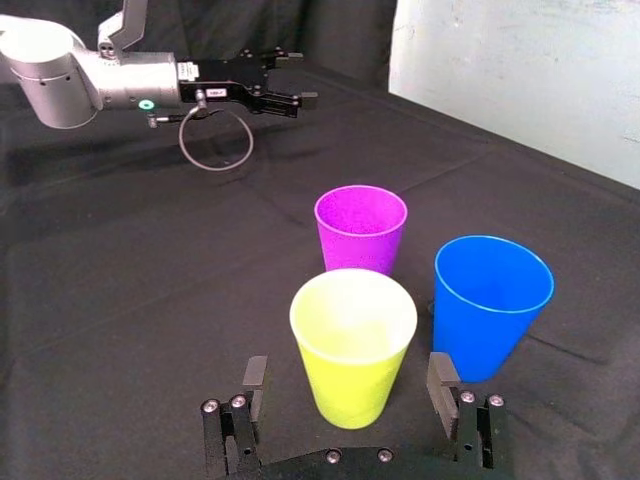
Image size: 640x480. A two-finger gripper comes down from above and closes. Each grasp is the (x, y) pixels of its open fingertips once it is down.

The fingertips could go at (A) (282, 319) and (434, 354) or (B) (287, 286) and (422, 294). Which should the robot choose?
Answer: A

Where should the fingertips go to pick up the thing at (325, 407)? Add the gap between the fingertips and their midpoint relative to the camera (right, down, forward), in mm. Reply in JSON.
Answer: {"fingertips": [[274, 342], [430, 352]], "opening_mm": 86, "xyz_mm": [15, 55, 216]}

